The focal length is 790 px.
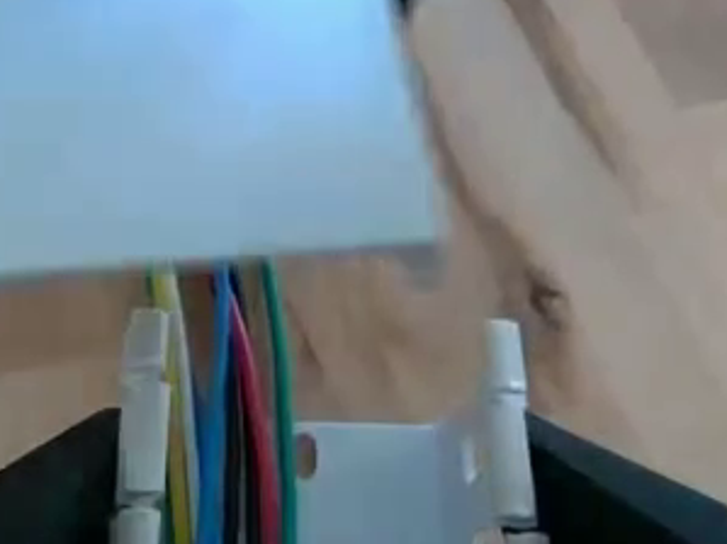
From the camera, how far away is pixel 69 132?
0.090 m

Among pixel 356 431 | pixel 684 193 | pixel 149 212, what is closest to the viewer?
pixel 149 212

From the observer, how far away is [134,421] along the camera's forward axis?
0.286 feet

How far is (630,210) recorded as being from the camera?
177 mm

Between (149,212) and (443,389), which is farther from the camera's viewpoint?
(443,389)

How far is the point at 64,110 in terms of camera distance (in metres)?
0.091

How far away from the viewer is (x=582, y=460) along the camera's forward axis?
0.089m

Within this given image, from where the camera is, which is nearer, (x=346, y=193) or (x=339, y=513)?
(x=346, y=193)

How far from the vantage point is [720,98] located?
19.6 centimetres

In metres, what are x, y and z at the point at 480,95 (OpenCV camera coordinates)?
(0.025, -0.039, 0.185)

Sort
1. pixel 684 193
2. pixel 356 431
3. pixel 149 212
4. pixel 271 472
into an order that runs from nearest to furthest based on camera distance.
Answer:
pixel 149 212 < pixel 271 472 < pixel 356 431 < pixel 684 193

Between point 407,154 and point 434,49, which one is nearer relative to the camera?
point 407,154

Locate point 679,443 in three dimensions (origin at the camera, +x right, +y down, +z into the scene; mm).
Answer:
(57, 32, 154)

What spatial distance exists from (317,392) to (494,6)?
0.357 feet

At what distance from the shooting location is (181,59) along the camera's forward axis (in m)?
0.097

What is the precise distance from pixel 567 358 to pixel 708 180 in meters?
0.057

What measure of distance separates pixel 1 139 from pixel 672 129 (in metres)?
0.151

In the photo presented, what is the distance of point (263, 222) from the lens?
0.086 m

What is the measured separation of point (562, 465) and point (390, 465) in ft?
0.181

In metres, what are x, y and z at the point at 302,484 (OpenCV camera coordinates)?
(-0.011, 0.037, 0.134)

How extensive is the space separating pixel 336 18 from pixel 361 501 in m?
0.079

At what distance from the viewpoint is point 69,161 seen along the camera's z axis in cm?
8.8

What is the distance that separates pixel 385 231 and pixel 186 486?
1.90 inches
